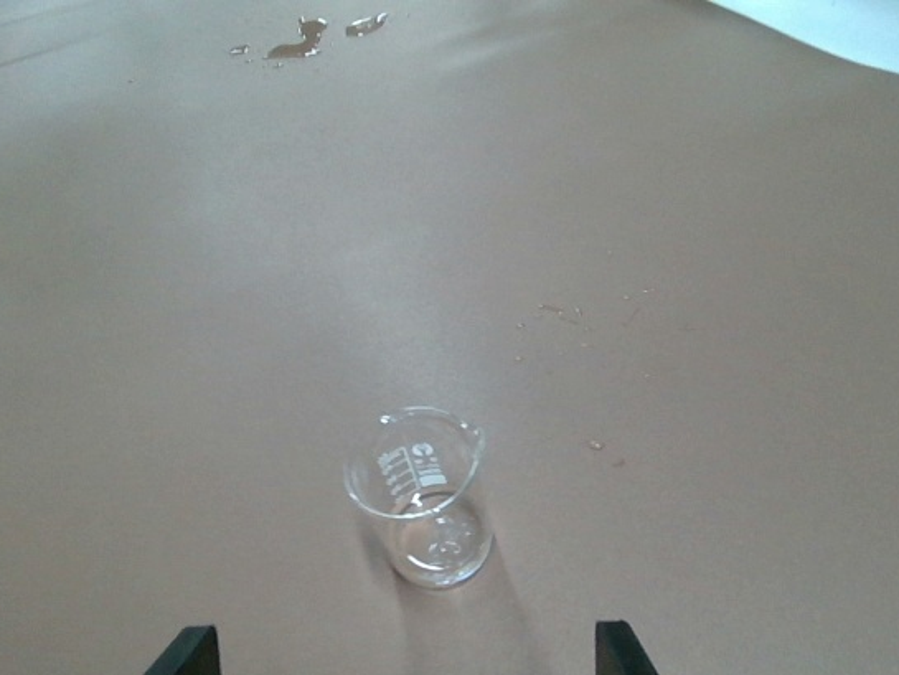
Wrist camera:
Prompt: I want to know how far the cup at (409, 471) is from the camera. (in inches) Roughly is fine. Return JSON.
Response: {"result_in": 12}

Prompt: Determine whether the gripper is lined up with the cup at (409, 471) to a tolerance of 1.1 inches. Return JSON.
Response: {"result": true}

